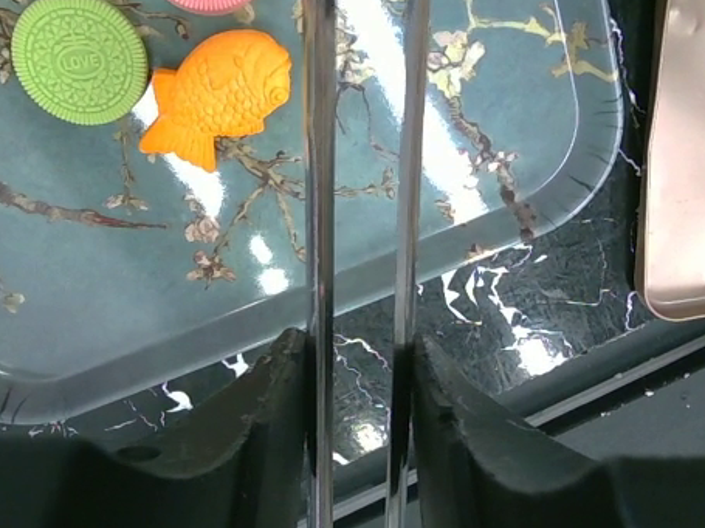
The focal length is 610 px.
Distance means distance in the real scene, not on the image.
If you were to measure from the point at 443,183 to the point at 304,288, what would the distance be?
7.6 cm

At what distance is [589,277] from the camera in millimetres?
289

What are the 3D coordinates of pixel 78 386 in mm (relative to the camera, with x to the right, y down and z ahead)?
(-122, 54, 271)

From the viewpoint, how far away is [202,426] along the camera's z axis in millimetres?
83

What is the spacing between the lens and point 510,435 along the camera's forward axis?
0.266 ft

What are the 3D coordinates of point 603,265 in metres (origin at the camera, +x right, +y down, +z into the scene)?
(0.121, 0.001, 0.287)

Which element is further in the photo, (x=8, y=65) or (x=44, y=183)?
(x=44, y=183)

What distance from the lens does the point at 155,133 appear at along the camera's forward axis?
0.22m

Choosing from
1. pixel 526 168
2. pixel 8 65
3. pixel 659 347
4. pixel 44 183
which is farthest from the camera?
pixel 659 347

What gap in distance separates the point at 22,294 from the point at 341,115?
15.3 cm

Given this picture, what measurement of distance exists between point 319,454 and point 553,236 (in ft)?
0.61

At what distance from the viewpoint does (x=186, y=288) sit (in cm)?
26.2

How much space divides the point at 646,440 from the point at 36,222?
328 mm

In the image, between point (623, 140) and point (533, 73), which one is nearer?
point (533, 73)

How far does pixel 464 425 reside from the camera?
0.279 ft

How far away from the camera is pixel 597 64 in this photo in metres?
0.23

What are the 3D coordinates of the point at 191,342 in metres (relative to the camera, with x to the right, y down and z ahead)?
(-0.071, 0.035, 0.269)

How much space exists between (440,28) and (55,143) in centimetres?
15.2

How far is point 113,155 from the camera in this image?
23.3 cm

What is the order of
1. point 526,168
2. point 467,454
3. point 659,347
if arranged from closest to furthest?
1. point 467,454
2. point 526,168
3. point 659,347

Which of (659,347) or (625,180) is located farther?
(659,347)

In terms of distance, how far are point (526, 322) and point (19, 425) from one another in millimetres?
246

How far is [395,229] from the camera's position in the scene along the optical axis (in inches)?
10.23
